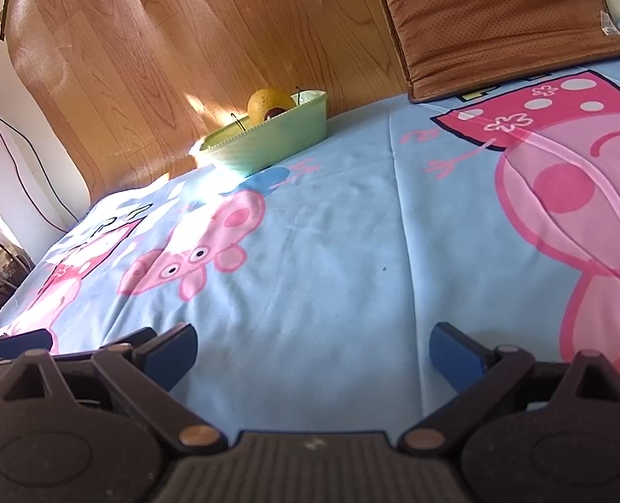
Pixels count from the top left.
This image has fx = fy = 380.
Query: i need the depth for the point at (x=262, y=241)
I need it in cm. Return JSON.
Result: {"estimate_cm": 29.4}
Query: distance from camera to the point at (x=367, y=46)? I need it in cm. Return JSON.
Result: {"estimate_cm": 52.1}
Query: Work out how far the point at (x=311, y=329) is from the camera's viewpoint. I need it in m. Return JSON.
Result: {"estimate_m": 0.197}
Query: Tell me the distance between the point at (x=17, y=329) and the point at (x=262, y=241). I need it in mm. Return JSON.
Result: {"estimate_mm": 390}
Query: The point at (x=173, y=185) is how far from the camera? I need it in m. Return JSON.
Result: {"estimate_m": 0.584}
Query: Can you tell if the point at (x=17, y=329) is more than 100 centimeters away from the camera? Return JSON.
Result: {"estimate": false}
